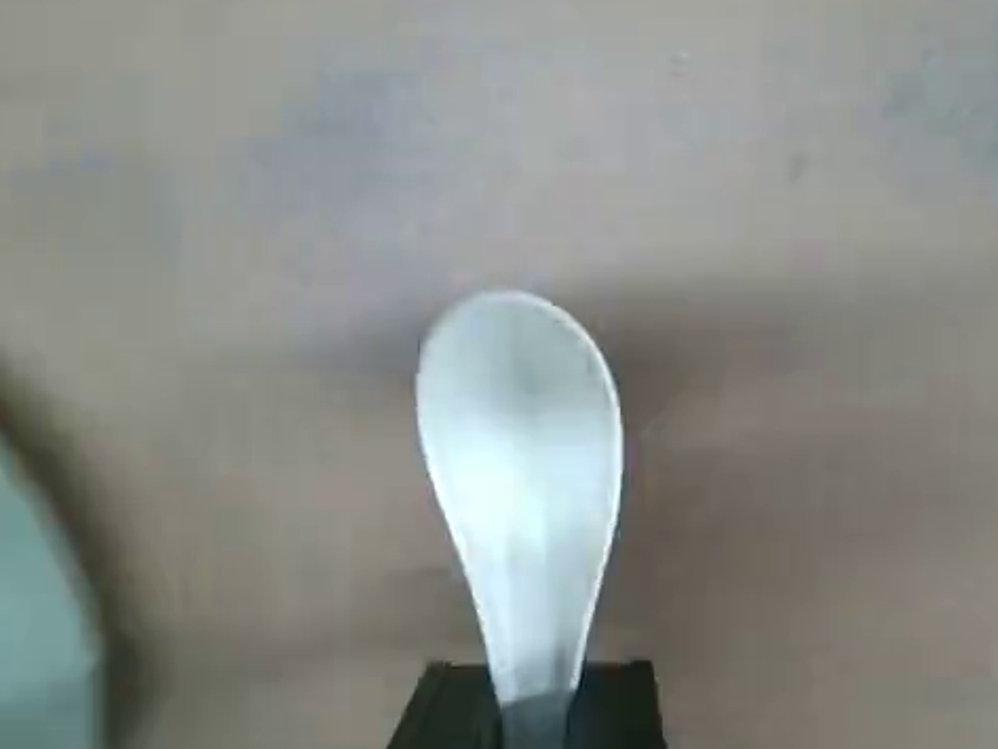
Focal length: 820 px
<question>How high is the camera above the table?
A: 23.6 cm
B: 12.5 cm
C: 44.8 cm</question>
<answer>A</answer>
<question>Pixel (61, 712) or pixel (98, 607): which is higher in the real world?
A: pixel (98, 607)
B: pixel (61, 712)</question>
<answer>B</answer>
